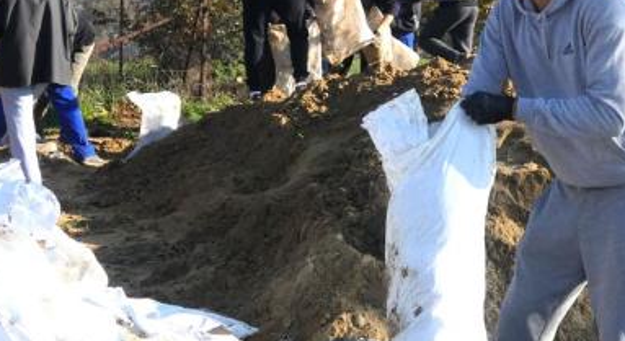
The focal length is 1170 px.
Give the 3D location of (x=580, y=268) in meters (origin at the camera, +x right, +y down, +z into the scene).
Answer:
(0.76, 0.28, 3.26)

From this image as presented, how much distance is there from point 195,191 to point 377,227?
2.43m

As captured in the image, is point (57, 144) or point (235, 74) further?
point (235, 74)

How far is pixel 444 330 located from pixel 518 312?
13.7 inches

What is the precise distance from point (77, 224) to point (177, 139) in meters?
1.65

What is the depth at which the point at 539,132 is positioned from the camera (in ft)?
10.2

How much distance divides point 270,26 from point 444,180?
564 centimetres

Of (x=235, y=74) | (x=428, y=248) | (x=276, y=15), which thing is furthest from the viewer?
(x=235, y=74)

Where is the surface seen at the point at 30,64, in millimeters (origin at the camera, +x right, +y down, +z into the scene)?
(-1605, -605, 6870)

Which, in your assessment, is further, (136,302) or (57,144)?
(57,144)

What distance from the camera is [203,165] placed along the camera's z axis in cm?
766

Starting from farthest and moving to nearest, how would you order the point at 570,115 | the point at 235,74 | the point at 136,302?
1. the point at 235,74
2. the point at 136,302
3. the point at 570,115

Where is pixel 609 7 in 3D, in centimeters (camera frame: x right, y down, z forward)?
(77, -42, 299)

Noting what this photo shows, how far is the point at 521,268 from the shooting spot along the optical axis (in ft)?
11.0

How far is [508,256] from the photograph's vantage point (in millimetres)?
4774

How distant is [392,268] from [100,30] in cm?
1055

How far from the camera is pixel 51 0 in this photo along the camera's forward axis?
274 inches

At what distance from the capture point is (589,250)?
10.3 feet

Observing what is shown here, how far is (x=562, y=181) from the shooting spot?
127 inches

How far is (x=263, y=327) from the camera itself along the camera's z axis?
473cm

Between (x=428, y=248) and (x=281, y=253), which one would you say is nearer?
(x=428, y=248)

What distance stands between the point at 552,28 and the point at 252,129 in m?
4.68

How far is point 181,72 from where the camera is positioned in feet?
39.9
